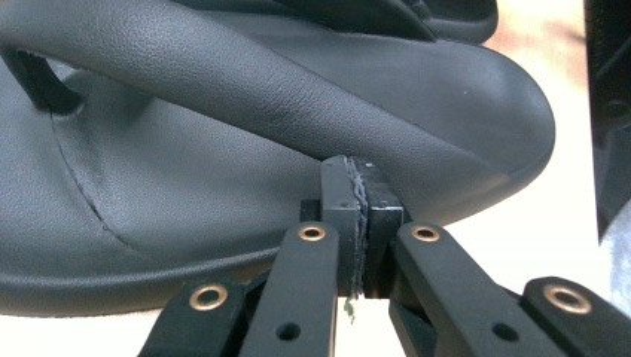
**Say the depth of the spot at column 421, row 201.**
12.1 centimetres

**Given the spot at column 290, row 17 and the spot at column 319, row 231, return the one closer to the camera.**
the spot at column 319, row 231

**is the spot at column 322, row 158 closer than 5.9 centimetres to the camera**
no

